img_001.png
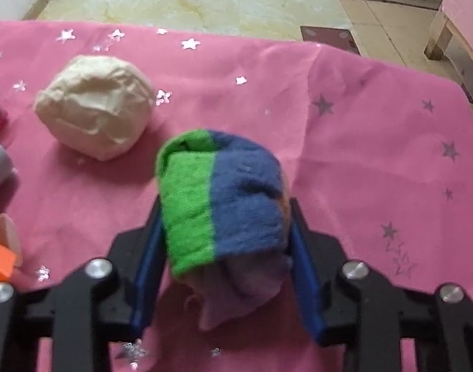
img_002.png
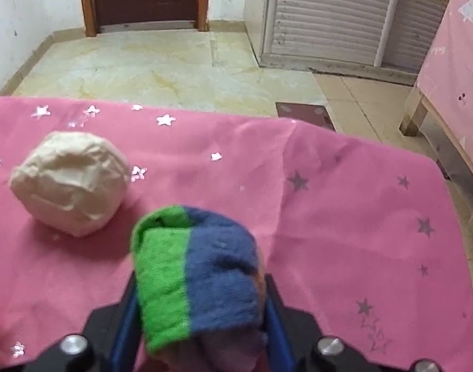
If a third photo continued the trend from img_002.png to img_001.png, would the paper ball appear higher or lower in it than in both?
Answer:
higher
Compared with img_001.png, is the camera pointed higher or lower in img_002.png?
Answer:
higher
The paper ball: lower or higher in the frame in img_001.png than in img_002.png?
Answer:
higher
